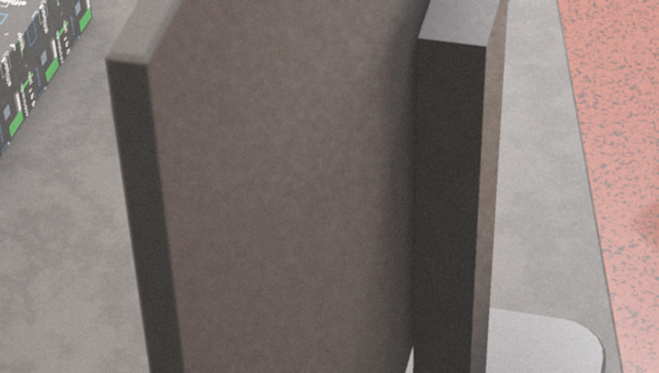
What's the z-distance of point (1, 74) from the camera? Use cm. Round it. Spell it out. Ninety-six centimetres
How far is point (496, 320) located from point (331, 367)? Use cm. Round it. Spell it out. Thirty-five centimetres
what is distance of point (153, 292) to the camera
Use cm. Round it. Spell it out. Thirty-three centimetres
